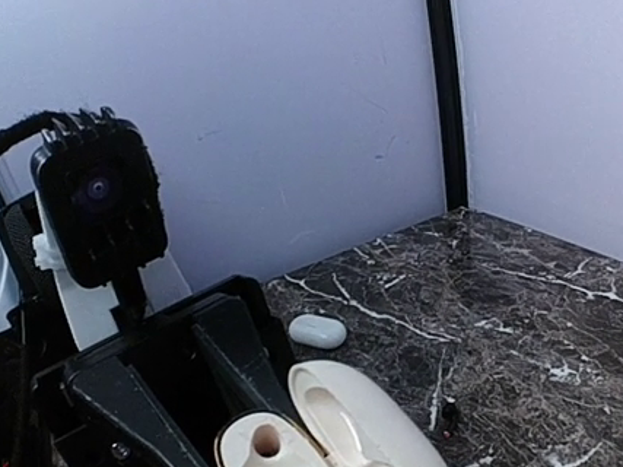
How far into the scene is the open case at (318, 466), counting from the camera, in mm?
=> About 105 millimetres from the camera.
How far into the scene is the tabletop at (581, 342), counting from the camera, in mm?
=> About 450 millimetres from the camera.
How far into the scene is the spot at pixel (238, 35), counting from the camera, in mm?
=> About 651 millimetres from the camera.
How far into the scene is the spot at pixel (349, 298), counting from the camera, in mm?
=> About 620 millimetres from the camera.
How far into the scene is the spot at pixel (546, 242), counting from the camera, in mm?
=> About 670 millimetres from the camera.
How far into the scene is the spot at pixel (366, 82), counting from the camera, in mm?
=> About 765 millimetres from the camera.
